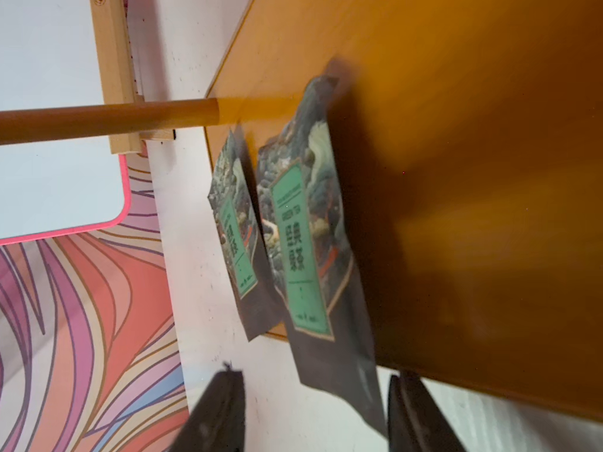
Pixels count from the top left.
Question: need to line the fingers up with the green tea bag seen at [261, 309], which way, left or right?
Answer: left

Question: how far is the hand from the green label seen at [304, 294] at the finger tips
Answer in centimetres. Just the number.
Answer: 2.7

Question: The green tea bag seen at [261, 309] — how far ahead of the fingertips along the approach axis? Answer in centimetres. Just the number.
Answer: 8.2

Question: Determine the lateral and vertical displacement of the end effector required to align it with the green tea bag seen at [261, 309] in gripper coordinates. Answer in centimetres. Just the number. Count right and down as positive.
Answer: (-3.1, 5.5)

